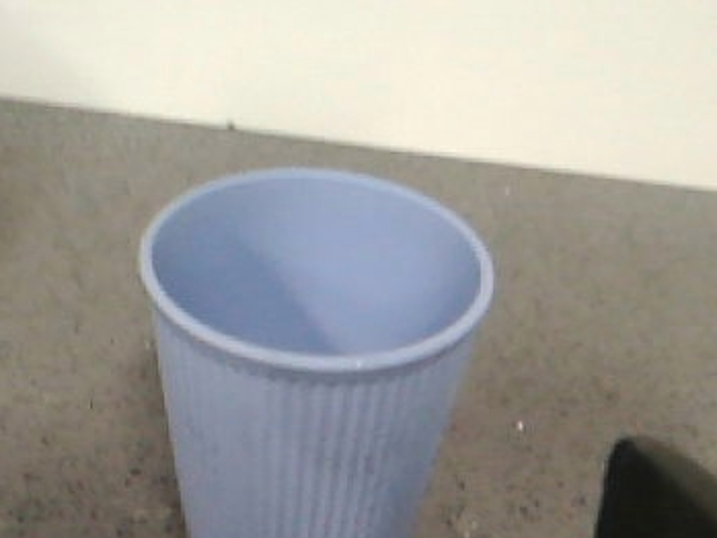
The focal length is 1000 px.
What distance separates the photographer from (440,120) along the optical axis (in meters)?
0.51

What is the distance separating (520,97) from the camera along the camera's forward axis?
0.49m

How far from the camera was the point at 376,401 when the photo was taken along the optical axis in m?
0.21

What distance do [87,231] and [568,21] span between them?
0.24 m

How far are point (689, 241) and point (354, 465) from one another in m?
0.29

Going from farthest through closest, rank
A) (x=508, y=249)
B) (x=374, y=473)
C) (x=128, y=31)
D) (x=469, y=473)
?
(x=128, y=31) > (x=508, y=249) > (x=469, y=473) > (x=374, y=473)

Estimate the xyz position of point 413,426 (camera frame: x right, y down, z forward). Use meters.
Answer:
(0.012, 0.035, 0.225)

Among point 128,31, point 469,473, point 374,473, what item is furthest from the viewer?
point 128,31

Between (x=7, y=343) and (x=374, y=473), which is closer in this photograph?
(x=374, y=473)

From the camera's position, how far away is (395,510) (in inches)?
9.59

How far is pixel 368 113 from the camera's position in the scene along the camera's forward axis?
0.51 m

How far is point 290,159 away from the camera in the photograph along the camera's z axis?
0.50 metres

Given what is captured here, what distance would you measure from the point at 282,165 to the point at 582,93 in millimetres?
147

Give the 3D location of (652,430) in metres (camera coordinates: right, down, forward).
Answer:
(0.100, 0.055, 0.359)

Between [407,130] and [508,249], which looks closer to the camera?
[508,249]

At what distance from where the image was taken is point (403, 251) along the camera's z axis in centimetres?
26.3

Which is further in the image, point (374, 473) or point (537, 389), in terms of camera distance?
point (537, 389)

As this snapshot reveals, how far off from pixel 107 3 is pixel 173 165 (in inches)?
3.57

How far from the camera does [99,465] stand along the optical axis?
0.32 metres

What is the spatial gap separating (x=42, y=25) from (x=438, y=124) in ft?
0.69

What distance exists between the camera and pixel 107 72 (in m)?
0.52

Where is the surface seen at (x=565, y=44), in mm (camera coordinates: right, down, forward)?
(95, -104, 475)

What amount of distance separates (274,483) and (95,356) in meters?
0.16
